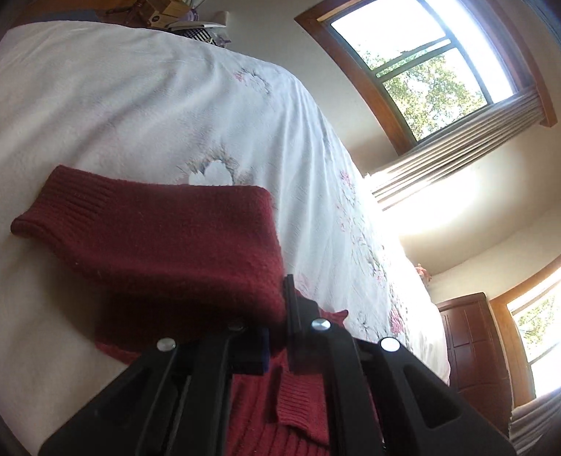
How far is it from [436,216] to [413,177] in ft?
1.530

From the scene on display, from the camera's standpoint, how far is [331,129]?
108.6 cm

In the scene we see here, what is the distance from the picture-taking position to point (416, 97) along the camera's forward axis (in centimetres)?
138.6

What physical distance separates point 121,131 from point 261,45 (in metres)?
1.860

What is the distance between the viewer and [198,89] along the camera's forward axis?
1.146ft

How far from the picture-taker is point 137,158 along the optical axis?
196 millimetres

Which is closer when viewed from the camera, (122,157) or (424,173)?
(122,157)

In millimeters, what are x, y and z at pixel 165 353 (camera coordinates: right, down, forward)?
(-37, 40, 57)

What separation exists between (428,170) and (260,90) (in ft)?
4.622

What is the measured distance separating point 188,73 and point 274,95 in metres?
0.399

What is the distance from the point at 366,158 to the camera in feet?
5.404

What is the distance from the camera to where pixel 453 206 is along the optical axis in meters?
1.500

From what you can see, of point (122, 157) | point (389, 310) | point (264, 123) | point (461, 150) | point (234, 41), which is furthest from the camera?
point (234, 41)

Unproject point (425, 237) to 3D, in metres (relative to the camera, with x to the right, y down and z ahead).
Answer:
(1.301, 0.088, 1.711)

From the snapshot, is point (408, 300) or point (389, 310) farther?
point (408, 300)

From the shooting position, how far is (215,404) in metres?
0.040

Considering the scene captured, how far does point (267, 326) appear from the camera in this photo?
8.0 centimetres
